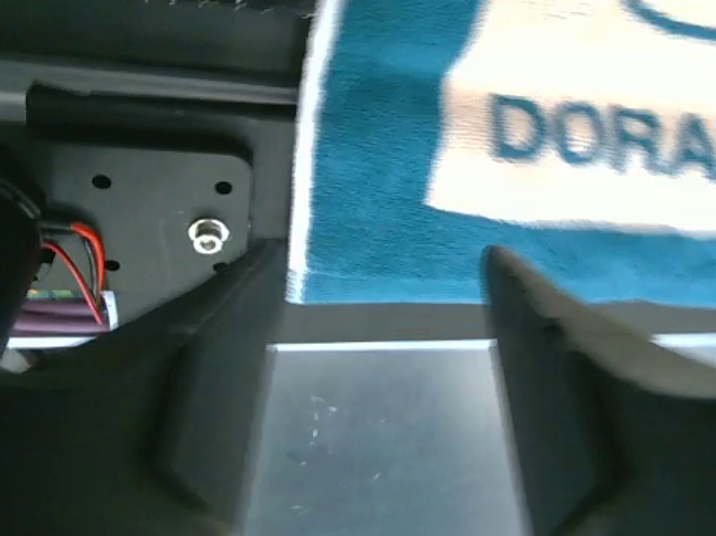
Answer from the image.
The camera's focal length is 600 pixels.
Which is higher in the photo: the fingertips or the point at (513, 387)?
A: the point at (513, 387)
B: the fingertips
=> B
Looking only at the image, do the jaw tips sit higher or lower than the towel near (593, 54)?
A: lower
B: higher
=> A
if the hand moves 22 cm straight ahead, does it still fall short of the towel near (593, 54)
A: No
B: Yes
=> A
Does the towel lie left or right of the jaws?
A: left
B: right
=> B
